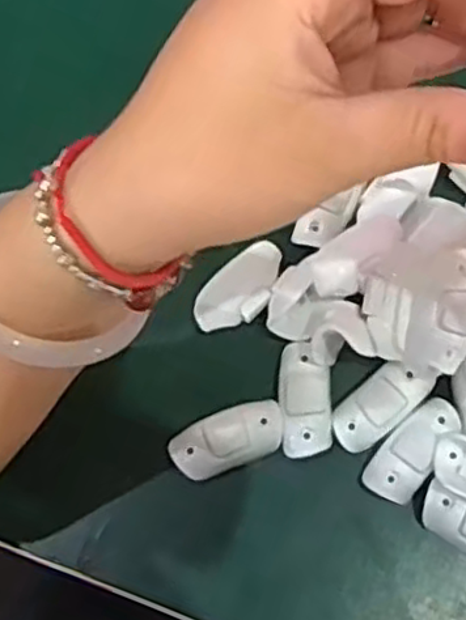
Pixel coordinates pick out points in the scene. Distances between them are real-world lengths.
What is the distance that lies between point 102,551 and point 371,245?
18.9 cm

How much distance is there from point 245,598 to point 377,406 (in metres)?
0.108

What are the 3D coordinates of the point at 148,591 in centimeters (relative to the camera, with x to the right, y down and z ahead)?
(-3.8, 12.8, 39.7)

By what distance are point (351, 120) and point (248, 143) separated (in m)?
0.026

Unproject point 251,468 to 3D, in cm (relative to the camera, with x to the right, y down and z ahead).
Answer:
(1.0, 7.4, 40.3)

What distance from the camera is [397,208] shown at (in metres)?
0.409

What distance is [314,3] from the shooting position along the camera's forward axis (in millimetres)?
185

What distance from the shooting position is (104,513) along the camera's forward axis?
0.400 metres

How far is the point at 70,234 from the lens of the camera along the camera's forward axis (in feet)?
0.747

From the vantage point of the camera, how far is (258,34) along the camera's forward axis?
0.188 meters

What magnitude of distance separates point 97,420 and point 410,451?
148mm

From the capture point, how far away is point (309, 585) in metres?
0.399

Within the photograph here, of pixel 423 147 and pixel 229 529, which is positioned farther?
pixel 229 529

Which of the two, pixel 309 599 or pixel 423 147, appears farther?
pixel 309 599

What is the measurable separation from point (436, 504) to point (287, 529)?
7.2cm

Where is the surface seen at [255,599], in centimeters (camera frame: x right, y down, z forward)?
(1.1, 13.3, 39.8)

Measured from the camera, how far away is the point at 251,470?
40.3cm

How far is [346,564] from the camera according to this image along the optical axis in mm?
398

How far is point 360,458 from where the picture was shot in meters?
0.401

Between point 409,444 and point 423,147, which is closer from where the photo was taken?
point 423,147
